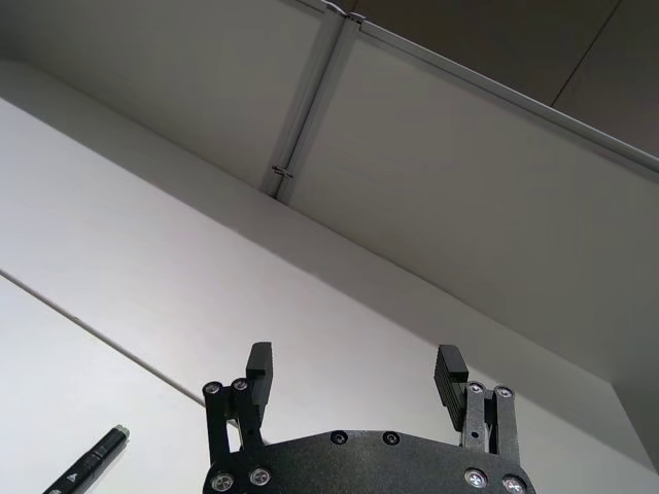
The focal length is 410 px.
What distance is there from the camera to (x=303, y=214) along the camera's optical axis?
85.9 cm

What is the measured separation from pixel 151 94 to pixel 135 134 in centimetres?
9.8

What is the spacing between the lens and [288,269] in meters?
0.653

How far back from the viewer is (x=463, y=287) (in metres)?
0.808

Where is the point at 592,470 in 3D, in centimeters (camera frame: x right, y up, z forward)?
(34.6, -29.6, 53.1)

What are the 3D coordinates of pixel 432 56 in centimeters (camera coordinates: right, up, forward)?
(17.1, 32.5, 68.1)

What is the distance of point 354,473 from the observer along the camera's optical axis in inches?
4.25

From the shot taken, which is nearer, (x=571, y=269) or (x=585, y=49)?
(x=571, y=269)

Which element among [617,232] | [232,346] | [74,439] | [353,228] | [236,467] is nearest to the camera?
[236,467]

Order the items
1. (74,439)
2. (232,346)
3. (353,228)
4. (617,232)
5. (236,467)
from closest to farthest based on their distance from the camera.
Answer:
1. (236,467)
2. (74,439)
3. (232,346)
4. (617,232)
5. (353,228)

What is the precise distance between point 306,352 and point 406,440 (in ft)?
1.299

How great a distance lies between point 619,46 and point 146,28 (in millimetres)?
2019

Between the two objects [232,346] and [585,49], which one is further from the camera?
[585,49]

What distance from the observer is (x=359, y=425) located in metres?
0.436

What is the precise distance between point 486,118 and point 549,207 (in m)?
0.190

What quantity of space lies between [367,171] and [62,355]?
0.579 metres

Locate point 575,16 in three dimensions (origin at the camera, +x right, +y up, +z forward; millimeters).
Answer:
(1122, 1067, 1846)

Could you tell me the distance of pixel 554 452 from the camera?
1.745 feet

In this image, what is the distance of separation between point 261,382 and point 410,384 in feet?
1.358

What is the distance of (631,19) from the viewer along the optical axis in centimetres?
177.1

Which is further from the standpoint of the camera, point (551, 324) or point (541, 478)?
point (551, 324)

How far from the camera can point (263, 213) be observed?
0.780m

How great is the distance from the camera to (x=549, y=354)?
775 mm
